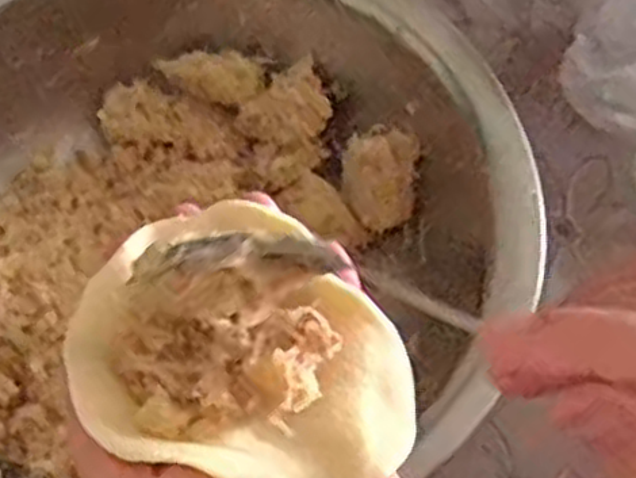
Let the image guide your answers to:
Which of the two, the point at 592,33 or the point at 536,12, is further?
the point at 536,12

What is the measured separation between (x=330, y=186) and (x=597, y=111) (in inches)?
6.58

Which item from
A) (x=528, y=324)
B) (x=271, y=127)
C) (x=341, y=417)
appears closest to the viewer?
(x=528, y=324)

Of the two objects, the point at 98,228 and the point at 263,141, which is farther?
the point at 263,141

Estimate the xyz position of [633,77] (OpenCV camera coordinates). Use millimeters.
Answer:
(177, -90, 565)

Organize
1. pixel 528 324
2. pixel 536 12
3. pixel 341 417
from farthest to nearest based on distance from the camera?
pixel 536 12
pixel 341 417
pixel 528 324

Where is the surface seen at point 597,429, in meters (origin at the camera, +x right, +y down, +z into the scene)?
(0.063, 0.044, 0.220)

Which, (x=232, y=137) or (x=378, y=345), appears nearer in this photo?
(x=378, y=345)

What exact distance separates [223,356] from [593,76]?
14.71 inches

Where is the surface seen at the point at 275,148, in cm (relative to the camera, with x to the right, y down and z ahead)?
(-2.4, -5.0, 52.1)

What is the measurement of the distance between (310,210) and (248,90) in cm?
7.4

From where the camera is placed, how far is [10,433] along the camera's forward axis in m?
0.404

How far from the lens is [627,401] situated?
0.714 ft

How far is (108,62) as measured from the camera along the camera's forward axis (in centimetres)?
53.9

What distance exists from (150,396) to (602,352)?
0.131 metres

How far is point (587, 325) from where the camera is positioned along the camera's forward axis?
0.735 ft

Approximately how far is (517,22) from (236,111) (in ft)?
0.730

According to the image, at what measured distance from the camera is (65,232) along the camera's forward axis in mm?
457

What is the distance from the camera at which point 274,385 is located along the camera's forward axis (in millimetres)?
280

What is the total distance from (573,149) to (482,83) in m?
0.125

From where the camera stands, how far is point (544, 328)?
0.229 m

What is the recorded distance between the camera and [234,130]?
531mm

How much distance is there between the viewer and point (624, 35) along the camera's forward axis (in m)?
0.583
